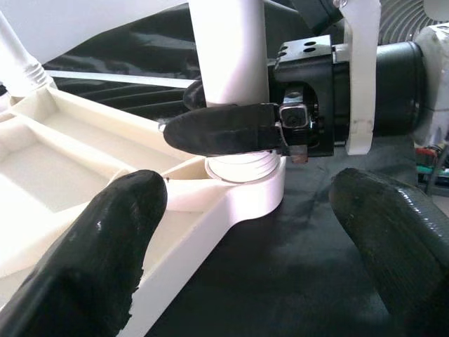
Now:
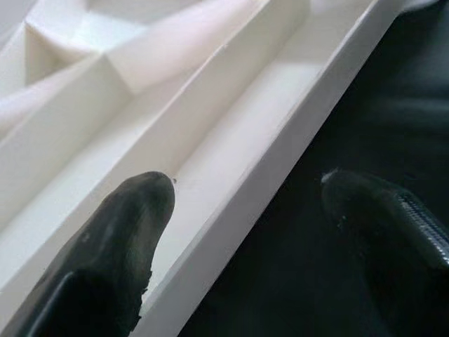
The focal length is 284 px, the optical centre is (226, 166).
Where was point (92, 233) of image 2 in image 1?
on the gripper
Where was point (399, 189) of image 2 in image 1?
on the gripper
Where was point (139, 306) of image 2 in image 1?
on the gripper
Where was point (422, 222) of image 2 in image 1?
on the gripper
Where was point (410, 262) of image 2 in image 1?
on the gripper
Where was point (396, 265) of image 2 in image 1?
on the gripper
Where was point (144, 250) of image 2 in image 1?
on the gripper
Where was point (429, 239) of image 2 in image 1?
on the gripper
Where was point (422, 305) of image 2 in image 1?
on the gripper
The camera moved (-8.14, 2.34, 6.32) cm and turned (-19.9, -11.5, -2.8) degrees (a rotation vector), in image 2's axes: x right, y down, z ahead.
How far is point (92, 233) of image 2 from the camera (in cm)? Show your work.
Same point in image 1: it moves with the camera, so can't triangulate
Depth by eye ≈ 6.1 cm
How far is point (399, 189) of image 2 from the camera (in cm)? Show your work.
Same point in image 1: it moves with the camera, so can't triangulate
Depth by eye ≈ 7.3 cm
